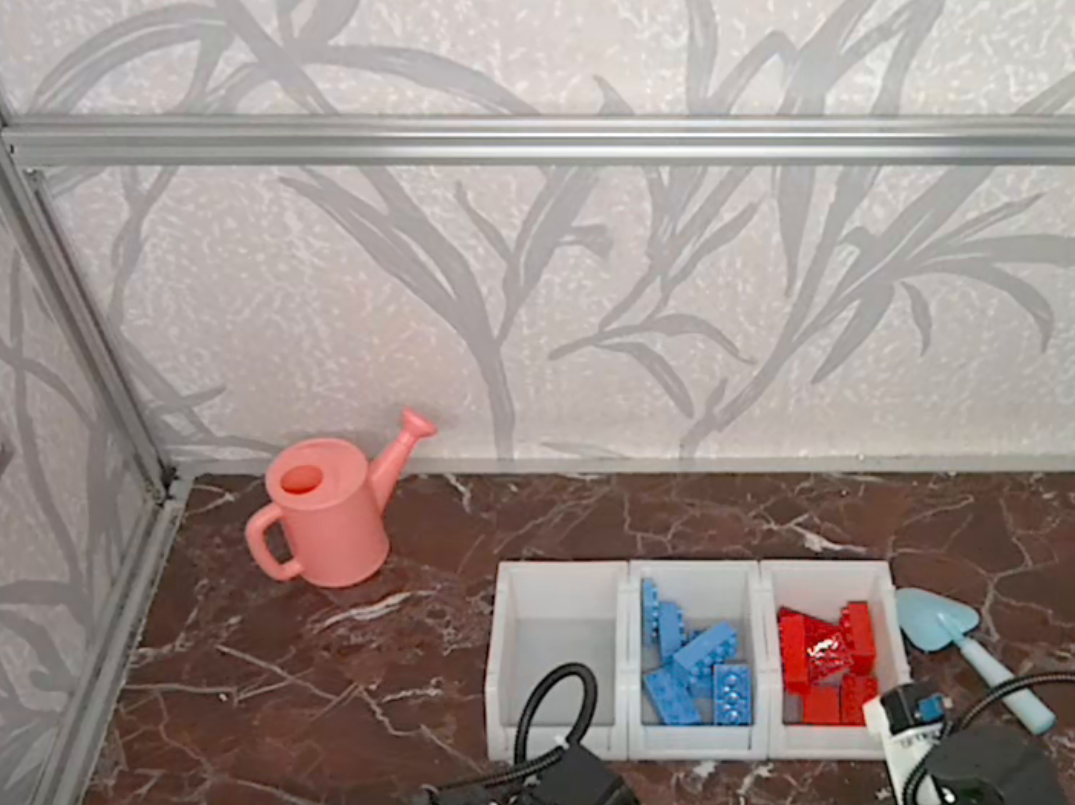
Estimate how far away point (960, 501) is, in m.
1.205
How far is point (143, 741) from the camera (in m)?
1.023
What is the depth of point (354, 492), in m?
1.064
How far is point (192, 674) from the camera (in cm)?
106.5
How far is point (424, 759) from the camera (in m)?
1.008
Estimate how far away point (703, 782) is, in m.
0.989
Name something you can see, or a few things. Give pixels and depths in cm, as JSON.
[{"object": "blue lego", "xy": [679, 697], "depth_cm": 102.5}, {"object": "blue lego", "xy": [728, 692], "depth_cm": 99.9}, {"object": "pink watering can", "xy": [325, 522], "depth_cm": 106.7}]
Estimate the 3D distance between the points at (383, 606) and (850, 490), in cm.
50.7
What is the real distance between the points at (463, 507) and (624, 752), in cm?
36.4
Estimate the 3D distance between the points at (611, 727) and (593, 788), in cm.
23.8
